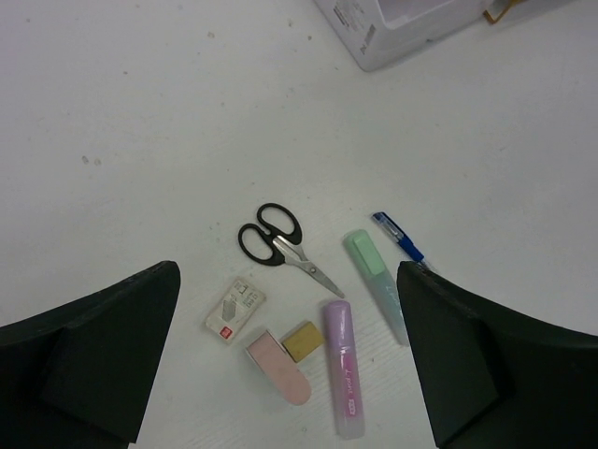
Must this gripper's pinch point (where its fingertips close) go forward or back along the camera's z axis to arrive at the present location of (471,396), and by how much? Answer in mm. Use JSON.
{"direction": "back", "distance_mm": 63}

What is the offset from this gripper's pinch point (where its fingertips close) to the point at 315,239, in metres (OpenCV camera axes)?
(0.019, -0.006, 0.208)

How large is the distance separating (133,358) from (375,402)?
0.914 feet

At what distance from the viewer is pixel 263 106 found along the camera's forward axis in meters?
0.380

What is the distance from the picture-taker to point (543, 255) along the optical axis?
391 mm

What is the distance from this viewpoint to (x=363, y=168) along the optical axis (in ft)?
1.252

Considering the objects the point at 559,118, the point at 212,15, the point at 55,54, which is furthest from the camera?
the point at 559,118

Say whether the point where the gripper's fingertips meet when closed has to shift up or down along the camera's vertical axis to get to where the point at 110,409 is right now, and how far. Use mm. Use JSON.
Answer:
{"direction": "down", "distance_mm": 32}

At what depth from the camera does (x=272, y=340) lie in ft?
0.990

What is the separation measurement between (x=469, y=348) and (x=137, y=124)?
14.19 inches

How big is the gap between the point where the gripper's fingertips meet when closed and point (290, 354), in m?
0.195

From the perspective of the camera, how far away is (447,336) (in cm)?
10.0

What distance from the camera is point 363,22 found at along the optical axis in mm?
364

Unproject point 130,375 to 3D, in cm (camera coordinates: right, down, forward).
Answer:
(-5.1, 4.4, 10.9)

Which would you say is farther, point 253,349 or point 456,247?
point 456,247

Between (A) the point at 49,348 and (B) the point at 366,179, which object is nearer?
(A) the point at 49,348

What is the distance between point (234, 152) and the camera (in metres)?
0.364

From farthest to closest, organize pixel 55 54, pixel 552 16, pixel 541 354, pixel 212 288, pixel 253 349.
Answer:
pixel 552 16 > pixel 55 54 > pixel 212 288 > pixel 253 349 > pixel 541 354

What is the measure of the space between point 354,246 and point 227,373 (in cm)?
16.3

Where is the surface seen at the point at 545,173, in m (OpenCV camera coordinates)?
(0.279, -0.064, 0.414)

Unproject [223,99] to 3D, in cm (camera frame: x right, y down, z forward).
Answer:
(-8.0, -13.4, 37.5)

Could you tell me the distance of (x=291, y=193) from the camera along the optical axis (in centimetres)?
36.4

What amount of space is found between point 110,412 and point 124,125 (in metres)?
0.321

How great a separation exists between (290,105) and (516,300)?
0.311m

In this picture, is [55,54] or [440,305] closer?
[440,305]

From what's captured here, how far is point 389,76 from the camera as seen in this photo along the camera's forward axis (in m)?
0.411

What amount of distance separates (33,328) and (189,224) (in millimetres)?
269
